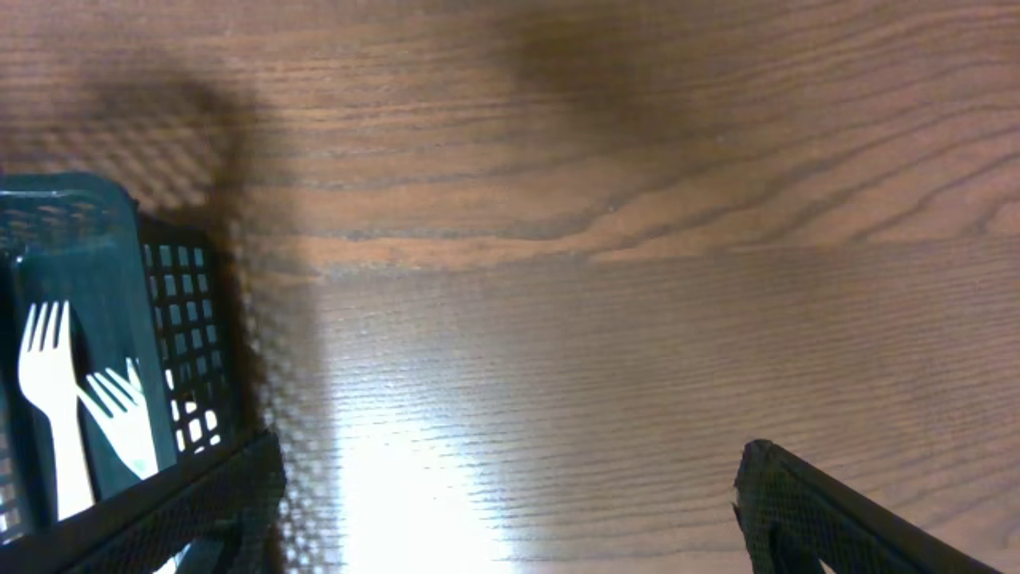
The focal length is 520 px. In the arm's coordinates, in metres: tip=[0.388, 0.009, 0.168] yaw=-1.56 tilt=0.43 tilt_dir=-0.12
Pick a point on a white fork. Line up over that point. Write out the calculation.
White fork: pixel (48, 380)
Going straight down, the gripper lands at: (486, 348)
Error right in the picture ≈ -0.215 m
Error up in the picture ≈ -0.015 m
Picture right, in the arm's axes = (cos(yaw), sin(yaw)) = (cos(-1.56), sin(-1.56)) = (0.011, -1.000)
Picture up, in the arm's axes = (-sin(yaw), cos(yaw)) = (1.000, 0.011)
Move = error right · picture right + error up · picture up = -0.215 · (0.011, -1.000) + (-0.015) · (1.000, 0.011) = (-0.017, 0.215) m
Goal = tip + move = (0.388, 0.009) + (-0.017, 0.215) = (0.371, 0.224) m
Length of the move = √((-0.017)² + 0.215²) = 0.216 m
Lined up to begin with (within 0.02 m)? 0.216 ≥ 0.02, so no
